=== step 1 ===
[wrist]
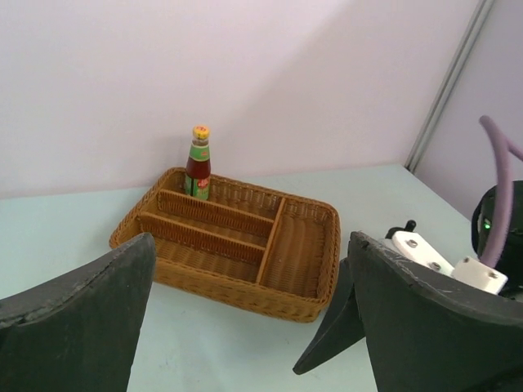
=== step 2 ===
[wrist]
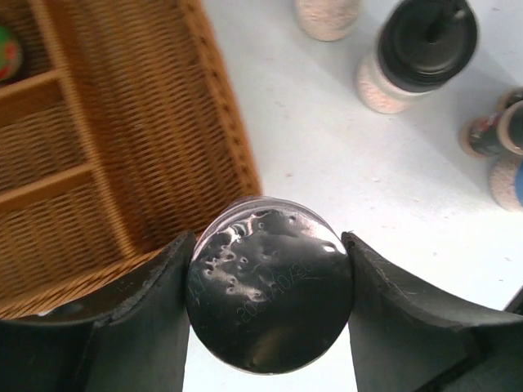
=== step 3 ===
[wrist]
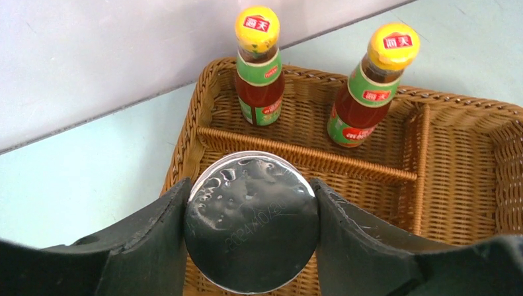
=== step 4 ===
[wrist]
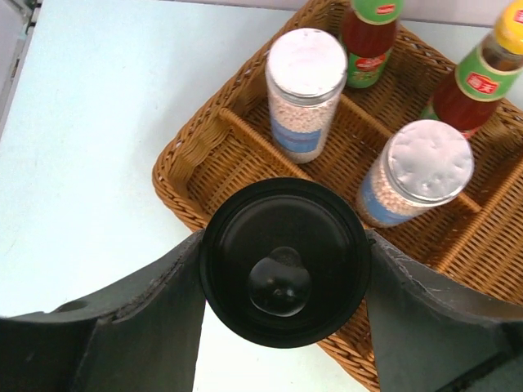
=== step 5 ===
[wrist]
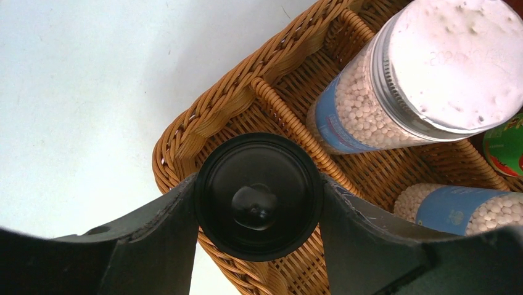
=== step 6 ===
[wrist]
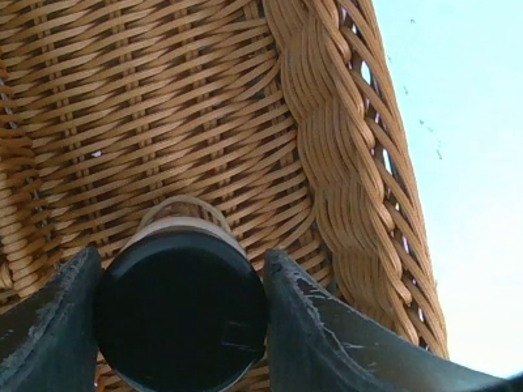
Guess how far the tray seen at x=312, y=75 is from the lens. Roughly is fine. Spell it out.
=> Twenty centimetres.
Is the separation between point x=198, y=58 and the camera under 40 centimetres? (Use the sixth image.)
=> Yes.
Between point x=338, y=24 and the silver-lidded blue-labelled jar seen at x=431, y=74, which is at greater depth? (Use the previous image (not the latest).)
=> Point x=338, y=24.
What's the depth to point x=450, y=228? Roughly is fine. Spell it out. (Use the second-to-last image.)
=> Sixteen centimetres.
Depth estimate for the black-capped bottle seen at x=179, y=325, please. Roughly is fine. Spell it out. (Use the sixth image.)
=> Thirteen centimetres.
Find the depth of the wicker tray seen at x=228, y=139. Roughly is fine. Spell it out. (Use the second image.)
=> Twenty-nine centimetres.
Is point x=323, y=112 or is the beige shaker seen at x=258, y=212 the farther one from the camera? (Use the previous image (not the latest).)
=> Point x=323, y=112.
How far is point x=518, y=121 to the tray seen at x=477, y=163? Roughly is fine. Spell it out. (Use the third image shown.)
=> Six centimetres.
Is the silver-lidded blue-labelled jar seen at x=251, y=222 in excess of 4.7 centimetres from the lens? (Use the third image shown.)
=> Yes.
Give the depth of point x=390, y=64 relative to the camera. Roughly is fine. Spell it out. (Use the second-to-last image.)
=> Ten centimetres.
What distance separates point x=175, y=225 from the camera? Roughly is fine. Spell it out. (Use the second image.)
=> Thirty-five centimetres.
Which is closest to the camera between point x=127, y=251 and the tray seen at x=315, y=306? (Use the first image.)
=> Point x=127, y=251.
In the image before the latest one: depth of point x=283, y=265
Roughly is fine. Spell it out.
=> Twenty-four centimetres.
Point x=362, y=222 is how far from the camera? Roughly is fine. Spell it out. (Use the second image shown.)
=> Thirty-four centimetres.
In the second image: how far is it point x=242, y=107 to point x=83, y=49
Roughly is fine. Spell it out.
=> Seventeen centimetres.
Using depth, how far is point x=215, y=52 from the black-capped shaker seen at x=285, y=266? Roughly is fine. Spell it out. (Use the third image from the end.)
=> Thirty-nine centimetres.
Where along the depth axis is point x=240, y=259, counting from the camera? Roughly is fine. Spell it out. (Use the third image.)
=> Eleven centimetres.
